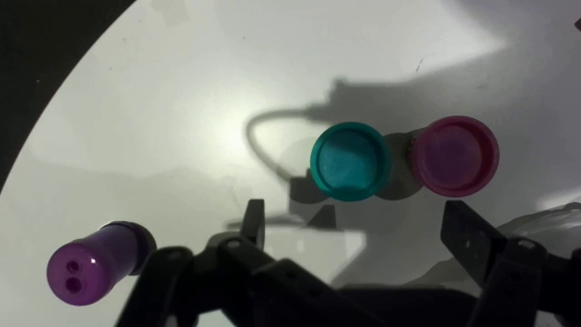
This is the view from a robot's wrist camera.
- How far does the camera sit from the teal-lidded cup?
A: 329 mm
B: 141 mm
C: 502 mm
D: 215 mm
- D
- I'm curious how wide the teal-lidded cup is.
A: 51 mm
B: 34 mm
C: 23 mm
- A
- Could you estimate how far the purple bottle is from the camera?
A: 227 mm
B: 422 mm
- A
